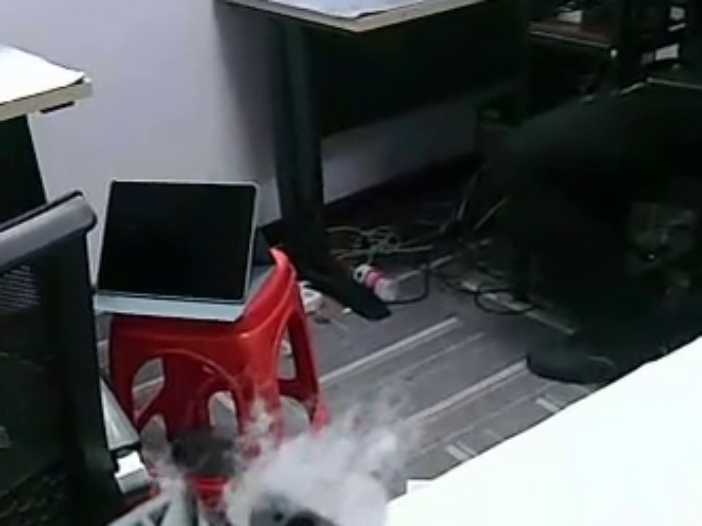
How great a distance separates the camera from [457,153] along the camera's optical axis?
9.473ft

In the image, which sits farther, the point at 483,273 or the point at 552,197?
the point at 483,273

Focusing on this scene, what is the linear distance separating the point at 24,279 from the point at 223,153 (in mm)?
1906

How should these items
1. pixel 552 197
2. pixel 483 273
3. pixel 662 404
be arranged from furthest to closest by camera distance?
pixel 483 273 → pixel 552 197 → pixel 662 404

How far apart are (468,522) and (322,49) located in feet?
6.759

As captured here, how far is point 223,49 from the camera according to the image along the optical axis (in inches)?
97.13

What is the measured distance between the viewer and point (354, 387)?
6.682ft

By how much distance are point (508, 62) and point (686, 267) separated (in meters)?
1.148

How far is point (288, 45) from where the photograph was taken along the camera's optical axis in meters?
2.434

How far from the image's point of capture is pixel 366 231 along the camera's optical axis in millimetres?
2678

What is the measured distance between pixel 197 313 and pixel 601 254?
853 mm

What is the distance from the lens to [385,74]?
263.1 centimetres

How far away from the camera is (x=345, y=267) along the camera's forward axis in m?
2.506

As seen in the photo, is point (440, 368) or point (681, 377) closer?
point (681, 377)

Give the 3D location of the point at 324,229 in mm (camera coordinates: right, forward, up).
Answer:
(-71, 2577, 91)

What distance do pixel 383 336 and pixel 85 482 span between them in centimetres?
148.3

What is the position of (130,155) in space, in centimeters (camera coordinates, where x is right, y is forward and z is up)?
(-55.6, 238.6, 27.3)

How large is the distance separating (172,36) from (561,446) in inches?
77.65

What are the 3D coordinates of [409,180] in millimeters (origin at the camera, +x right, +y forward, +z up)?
(166, 2820, 237)

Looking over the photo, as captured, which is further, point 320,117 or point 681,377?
point 320,117

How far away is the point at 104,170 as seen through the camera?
92.59 inches

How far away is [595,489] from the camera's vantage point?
1.874 ft

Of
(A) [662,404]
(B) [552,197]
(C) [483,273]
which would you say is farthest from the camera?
(C) [483,273]
